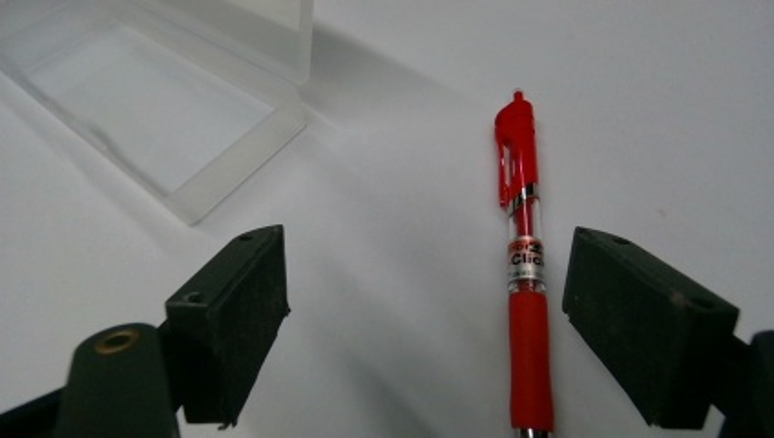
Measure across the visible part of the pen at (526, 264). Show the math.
Physical size ≈ 1.0 cm
Edge pixels: (509, 265), (542, 264)
Size in the image = √((542 − 509)² + (265 − 264)²) = 33 px
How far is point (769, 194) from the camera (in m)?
0.146
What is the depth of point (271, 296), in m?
0.086
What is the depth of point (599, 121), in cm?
17.0
